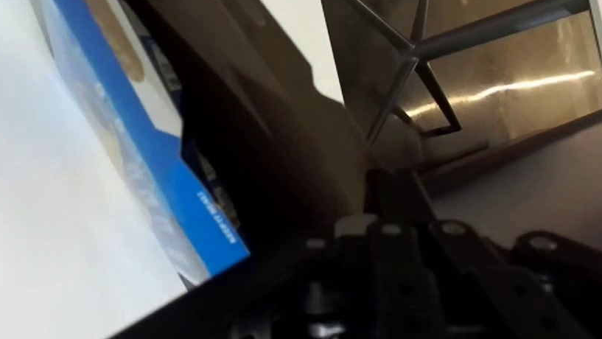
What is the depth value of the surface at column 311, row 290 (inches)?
It's roughly 4.6 inches from the lens.
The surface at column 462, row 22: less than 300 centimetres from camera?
Yep.
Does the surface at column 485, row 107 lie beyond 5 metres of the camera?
Nope.
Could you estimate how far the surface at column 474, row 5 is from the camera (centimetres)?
Looks like 219.6 centimetres.
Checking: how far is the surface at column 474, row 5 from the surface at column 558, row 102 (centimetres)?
Just about 76.0 centimetres.
